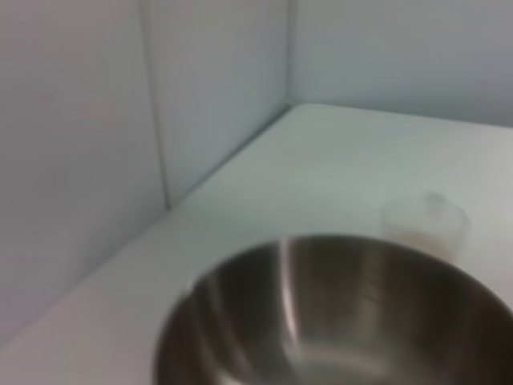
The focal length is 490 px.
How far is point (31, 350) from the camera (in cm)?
40.8
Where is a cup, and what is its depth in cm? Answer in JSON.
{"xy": [425, 225], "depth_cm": 52.7}
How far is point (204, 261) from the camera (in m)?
0.496
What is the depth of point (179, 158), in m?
0.594
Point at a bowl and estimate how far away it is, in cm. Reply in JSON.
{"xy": [345, 314], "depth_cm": 38.4}
